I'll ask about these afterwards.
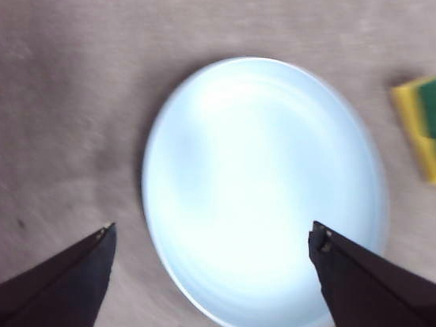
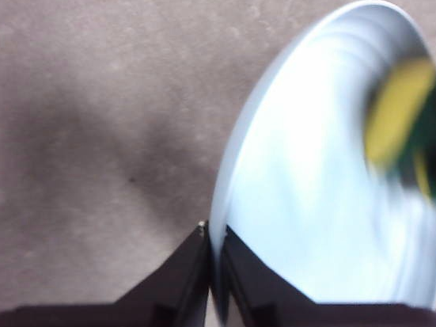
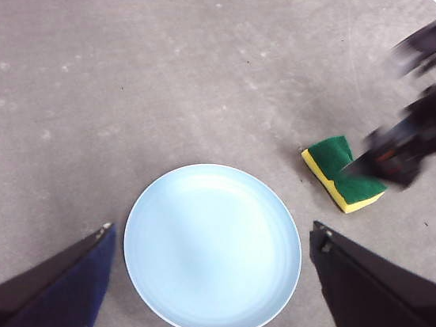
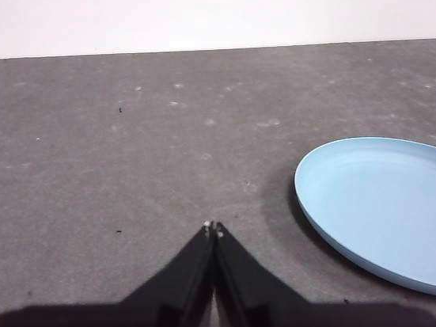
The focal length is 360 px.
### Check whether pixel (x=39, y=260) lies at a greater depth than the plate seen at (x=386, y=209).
no

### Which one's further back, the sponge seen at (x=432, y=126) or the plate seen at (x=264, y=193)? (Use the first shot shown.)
the sponge

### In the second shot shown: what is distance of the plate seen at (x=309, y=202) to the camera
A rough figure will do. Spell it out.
one hundred seventy-one millimetres

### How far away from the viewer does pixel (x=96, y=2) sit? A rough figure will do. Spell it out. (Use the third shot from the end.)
three hundred forty-three millimetres

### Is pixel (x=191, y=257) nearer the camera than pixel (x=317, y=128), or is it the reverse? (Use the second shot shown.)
pixel (x=191, y=257)

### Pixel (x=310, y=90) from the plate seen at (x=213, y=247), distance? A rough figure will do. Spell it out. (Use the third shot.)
three hundred forty-eight millimetres

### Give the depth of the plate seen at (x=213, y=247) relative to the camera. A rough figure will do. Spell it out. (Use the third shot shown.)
four hundred twenty-two millimetres

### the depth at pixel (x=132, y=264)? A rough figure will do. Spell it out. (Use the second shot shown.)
two hundred seventy-seven millimetres

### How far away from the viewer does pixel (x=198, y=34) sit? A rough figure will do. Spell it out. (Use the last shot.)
seven hundred fifty-eight millimetres

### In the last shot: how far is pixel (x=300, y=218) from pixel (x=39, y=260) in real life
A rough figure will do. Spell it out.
two hundred fifteen millimetres

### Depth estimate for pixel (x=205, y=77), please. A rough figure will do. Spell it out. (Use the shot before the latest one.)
five hundred ninety-two millimetres

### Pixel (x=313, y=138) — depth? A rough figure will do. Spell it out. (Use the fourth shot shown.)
four hundred fifty-one millimetres

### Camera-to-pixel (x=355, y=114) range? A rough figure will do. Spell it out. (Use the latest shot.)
five hundred twelve millimetres

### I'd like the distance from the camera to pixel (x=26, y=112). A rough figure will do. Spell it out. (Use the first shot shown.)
two hundred thirty-four millimetres

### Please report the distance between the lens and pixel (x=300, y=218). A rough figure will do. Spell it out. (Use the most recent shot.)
three hundred twenty-one millimetres

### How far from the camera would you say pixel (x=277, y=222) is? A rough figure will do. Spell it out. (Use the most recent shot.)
three hundred sixteen millimetres

